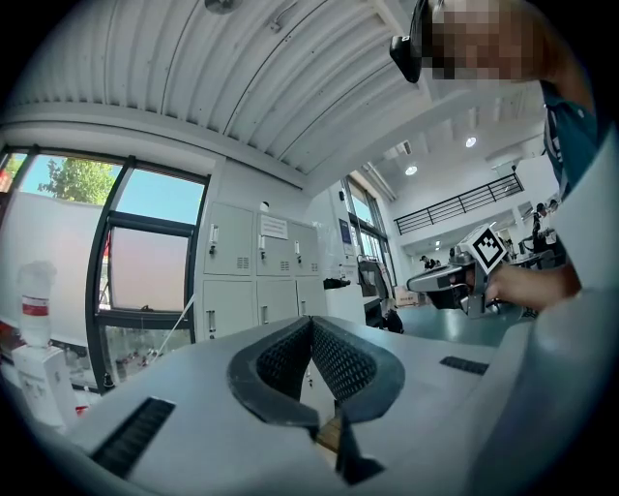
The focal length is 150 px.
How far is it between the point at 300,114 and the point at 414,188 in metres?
7.18

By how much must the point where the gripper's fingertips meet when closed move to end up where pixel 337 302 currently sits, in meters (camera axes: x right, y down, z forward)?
(0.224, 0.436, 1.096)

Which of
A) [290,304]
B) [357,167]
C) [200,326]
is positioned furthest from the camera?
[357,167]

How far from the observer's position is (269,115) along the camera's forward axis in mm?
1215

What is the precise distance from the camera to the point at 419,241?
5.93 metres

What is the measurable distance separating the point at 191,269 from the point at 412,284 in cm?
156.6

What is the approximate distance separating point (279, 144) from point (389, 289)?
120.35 inches

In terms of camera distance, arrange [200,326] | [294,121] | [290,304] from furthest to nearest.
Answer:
1. [294,121]
2. [290,304]
3. [200,326]

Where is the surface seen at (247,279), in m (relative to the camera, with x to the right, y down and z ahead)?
(-0.370, 0.194, 0.805)

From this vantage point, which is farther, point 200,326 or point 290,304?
point 290,304

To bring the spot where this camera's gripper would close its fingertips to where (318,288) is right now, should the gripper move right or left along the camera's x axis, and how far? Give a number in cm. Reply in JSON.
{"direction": "right", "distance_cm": 6.3}

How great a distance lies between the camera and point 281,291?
94.5cm

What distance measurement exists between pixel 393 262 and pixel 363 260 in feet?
12.15

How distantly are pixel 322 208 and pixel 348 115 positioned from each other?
4.758 feet

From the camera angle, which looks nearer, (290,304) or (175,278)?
(290,304)

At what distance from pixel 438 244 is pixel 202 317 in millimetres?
9191

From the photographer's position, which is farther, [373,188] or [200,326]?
[373,188]

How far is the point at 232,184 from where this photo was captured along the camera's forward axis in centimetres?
140.0

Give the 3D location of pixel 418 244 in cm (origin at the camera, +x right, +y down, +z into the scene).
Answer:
(526.9, -8.6, 616.8)

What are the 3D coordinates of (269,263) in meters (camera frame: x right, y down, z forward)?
(-0.270, 0.117, 0.939)

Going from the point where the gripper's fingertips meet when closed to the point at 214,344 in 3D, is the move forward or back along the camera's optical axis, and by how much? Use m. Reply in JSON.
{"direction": "back", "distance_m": 0.047}

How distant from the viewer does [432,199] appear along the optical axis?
5450 mm

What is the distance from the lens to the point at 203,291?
0.62 meters

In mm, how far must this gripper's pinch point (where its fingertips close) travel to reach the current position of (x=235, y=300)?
781

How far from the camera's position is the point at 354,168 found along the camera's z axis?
1.75 meters

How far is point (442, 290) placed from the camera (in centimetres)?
20.1

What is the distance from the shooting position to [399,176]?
6095 millimetres
